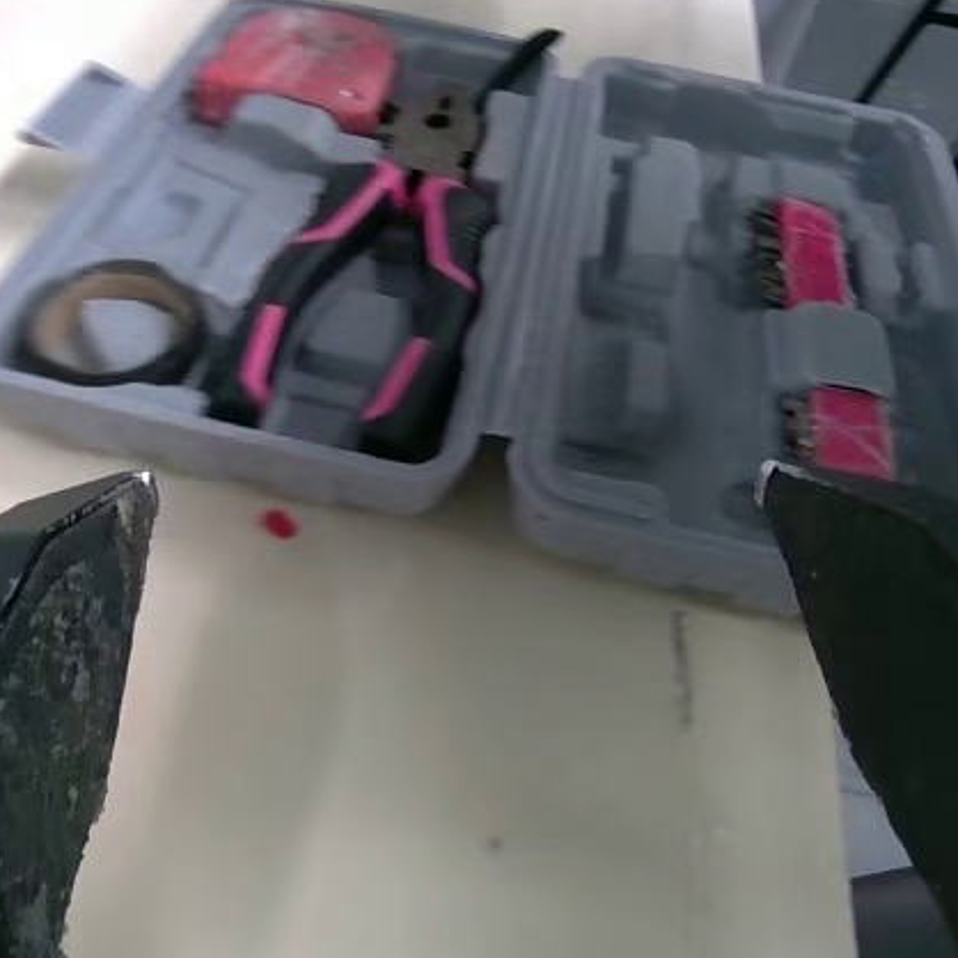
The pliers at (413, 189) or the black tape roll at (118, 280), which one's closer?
The black tape roll
